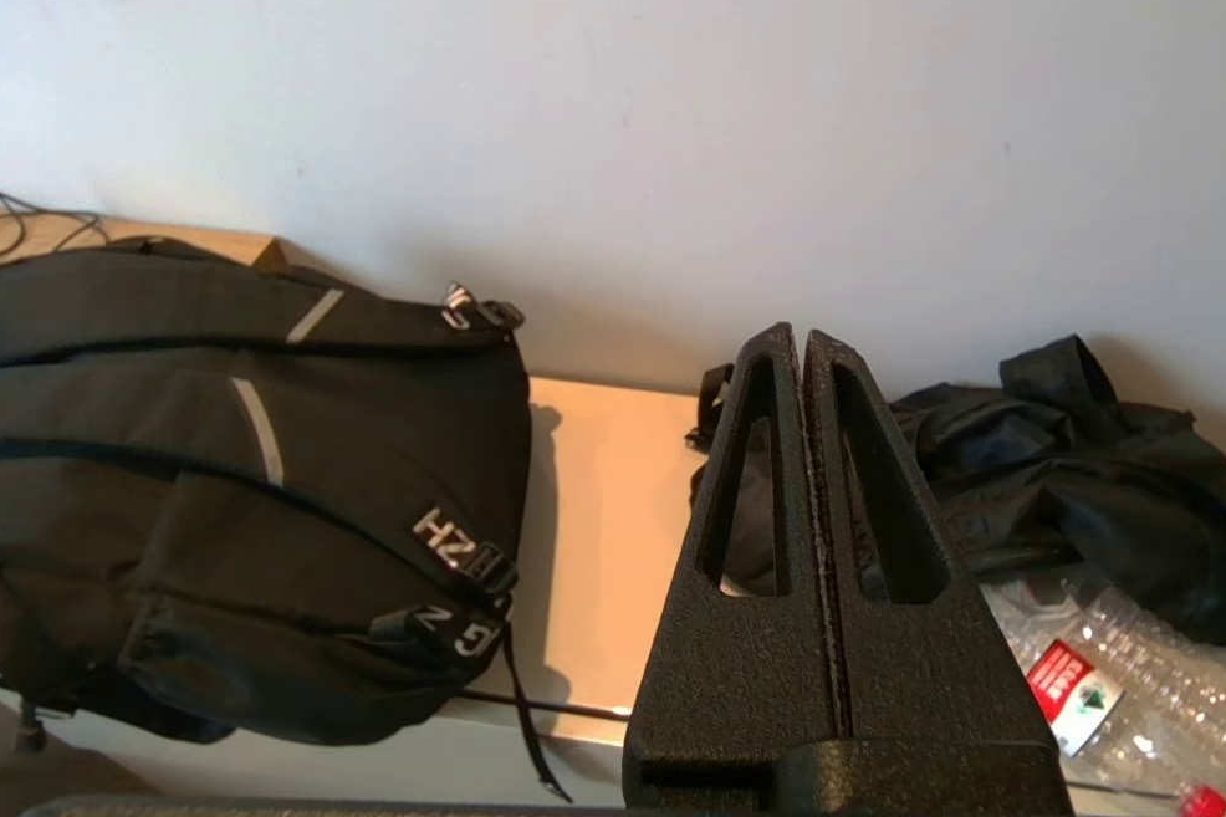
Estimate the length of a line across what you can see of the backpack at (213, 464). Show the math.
True size ≈ 31.2 cm
Edge pixels: (163, 736), (251, 264)
Size in the image = √((251 - 163)² + (736 - 264)²) = 480 px
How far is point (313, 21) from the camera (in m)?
0.586
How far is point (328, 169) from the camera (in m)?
0.679
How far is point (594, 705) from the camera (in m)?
0.601
